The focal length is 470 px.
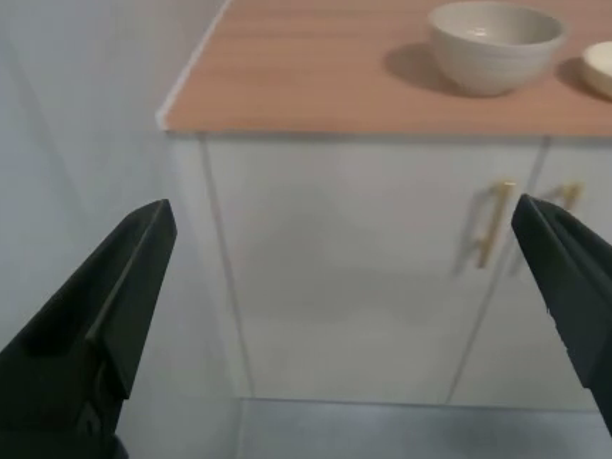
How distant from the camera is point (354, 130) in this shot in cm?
45.9

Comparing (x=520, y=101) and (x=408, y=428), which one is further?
(x=408, y=428)

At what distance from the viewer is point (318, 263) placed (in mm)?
593

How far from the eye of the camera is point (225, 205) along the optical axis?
1.750 ft

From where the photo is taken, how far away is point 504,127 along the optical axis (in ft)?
1.476

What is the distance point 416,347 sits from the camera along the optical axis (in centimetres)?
71.5

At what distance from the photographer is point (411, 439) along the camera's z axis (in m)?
0.891

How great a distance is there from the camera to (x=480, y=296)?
0.629 m

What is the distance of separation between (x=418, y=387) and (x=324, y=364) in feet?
0.590

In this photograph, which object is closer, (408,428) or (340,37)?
(340,37)

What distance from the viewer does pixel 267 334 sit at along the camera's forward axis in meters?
0.701

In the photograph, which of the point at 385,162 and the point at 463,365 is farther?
the point at 463,365

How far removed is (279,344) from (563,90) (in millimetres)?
513

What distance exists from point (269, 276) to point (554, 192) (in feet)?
1.171

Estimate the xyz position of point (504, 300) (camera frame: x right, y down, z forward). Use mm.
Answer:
(277, 99, 635)

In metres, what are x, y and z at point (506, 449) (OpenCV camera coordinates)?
(0.384, 0.421, 0.865)

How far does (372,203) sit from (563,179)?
207 mm

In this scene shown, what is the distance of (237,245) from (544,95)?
15.12 inches

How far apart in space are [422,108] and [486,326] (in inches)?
14.38

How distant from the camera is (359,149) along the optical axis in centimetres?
47.8

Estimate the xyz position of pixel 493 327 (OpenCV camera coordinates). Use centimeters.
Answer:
(27.8, 14.5, 67.5)
